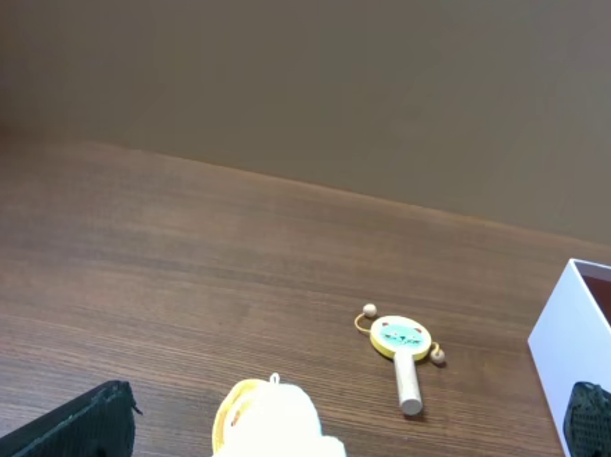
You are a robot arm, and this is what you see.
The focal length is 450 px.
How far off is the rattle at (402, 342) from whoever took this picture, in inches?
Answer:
14.1 in
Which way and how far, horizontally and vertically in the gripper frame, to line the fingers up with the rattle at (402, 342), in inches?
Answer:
Right: 1.6 in and down: 6.1 in
